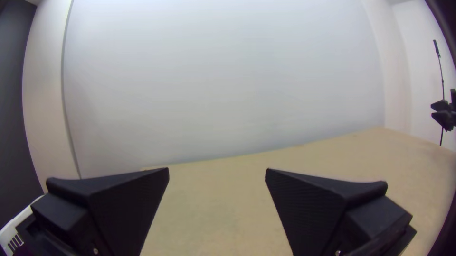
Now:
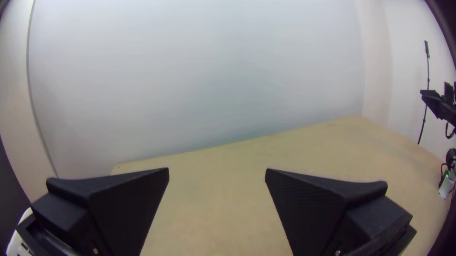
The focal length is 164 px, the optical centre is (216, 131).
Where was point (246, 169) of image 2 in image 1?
hidden
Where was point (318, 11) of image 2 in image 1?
[333, 20]
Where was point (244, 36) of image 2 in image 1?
[267, 43]
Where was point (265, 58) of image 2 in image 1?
[287, 64]
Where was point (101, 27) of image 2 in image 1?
[137, 30]
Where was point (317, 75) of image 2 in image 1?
[336, 83]
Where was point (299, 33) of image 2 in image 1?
[316, 42]
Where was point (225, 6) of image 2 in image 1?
[249, 17]
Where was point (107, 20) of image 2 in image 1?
[142, 24]
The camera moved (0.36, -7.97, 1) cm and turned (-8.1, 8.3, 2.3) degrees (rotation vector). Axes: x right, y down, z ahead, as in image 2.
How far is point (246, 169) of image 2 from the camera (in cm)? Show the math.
Match in image 1: hidden, so can't triangulate
Depth by eye ≈ 42.0 cm
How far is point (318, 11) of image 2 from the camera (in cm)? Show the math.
Match in image 1: (333, 20)
Lens distortion: too large to triangulate
Depth by eye ≈ 49.5 cm
